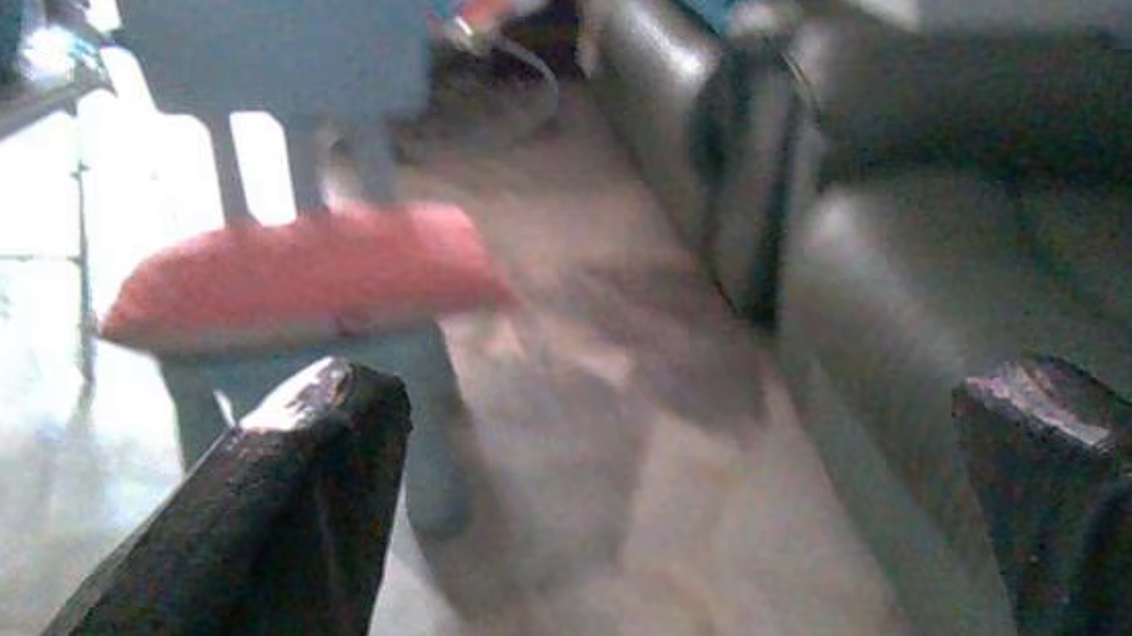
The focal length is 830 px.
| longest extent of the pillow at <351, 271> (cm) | 40 |
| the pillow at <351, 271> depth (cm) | 92 |
